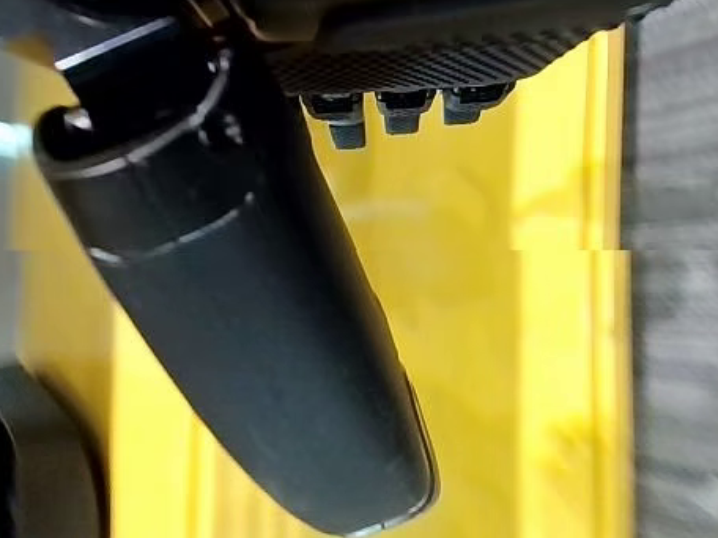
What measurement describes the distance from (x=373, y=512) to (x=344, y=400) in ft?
0.083

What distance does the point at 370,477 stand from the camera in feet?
0.251

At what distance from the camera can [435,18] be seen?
0.174 ft

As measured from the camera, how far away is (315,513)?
0.081 meters

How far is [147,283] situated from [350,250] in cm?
2.7

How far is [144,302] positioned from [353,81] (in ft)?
0.150

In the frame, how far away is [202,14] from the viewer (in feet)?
0.161

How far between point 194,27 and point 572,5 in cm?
4.1

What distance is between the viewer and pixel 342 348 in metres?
0.065

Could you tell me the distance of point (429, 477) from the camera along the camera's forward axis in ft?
0.277

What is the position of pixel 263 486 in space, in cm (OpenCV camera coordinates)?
(-1.6, 3.5, 7.8)

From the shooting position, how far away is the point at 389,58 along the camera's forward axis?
6.5 cm

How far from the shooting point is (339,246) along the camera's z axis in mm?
63

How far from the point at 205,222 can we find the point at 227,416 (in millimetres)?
30

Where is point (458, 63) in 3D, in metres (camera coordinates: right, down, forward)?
(0.015, -0.030, 0.069)

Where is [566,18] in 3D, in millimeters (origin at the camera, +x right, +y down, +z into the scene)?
(24, -29, 54)

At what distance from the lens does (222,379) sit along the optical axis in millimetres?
64
